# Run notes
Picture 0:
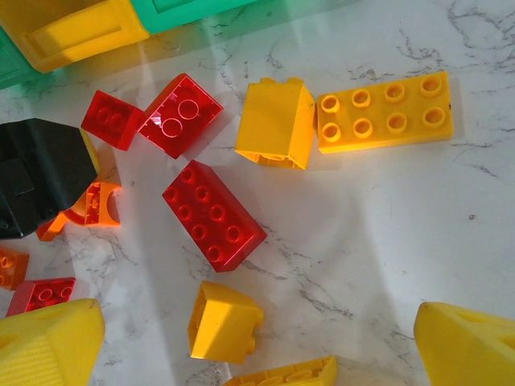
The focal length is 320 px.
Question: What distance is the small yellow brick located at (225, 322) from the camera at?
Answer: 0.164 m

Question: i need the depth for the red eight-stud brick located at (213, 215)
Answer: 0.180 m

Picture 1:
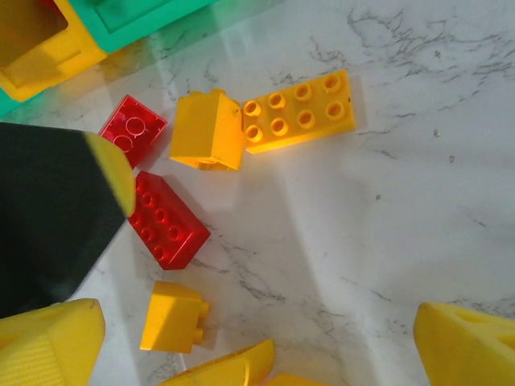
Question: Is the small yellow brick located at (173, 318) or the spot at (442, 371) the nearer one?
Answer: the spot at (442, 371)

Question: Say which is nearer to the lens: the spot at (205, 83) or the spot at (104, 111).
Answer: the spot at (205, 83)

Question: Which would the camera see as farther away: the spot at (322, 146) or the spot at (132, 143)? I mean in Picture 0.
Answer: the spot at (132, 143)

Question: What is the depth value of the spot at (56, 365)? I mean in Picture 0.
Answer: 0.074 m

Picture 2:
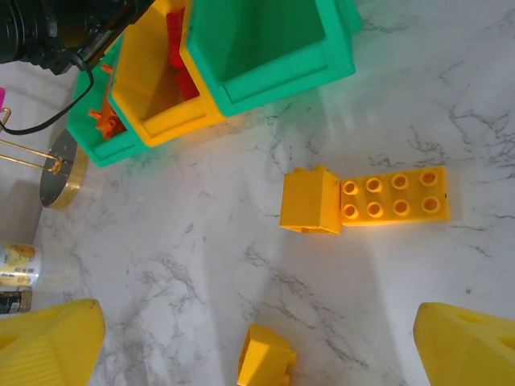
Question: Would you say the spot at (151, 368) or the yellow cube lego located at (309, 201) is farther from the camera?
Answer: the spot at (151, 368)

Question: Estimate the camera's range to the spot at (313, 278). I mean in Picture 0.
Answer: 0.172 m

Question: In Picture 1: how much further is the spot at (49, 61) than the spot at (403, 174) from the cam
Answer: 0.098 m

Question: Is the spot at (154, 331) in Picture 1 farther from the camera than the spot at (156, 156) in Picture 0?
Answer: no

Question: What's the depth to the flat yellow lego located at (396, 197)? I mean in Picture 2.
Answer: 0.194 m

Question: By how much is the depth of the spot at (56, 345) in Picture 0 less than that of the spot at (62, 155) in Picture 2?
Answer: 0.487 m

